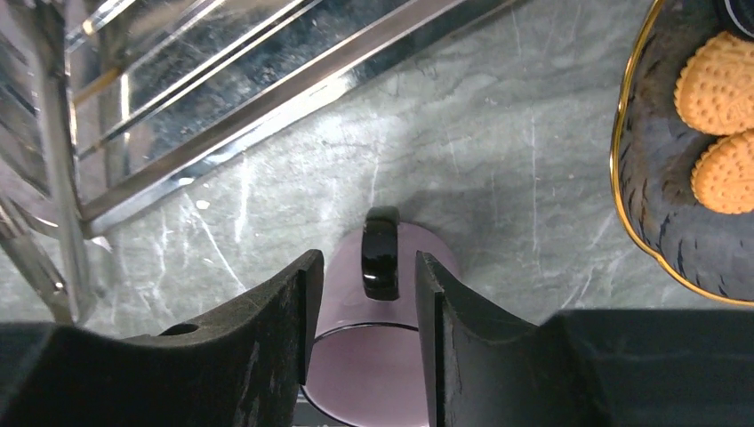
From fingertips to the pinkish mug, what's the distance?
86 mm.

Side of the gold-rimmed dark plate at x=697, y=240 with respect to the end effector: left or right?
Right.

What's the sideways correction so the jaws line up with the dark handle at x=383, y=217?
Right: 5 mm.

Along the direction of approach, how far does the dark handle at x=383, y=217 lie ahead of the tips?
26 mm.

how much further forward from the jaw tips to the gold-rimmed dark plate
49 mm.

